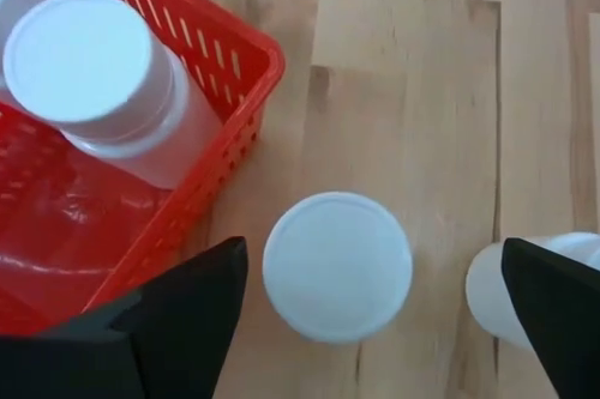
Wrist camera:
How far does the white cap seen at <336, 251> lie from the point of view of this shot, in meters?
Close to 0.092 m.
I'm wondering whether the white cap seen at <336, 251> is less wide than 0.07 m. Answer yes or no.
Yes.
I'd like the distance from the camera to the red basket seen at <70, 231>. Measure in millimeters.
Roughly 157 mm from the viewpoint.
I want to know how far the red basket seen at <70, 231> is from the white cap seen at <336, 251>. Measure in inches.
It comes to 5.0 in.
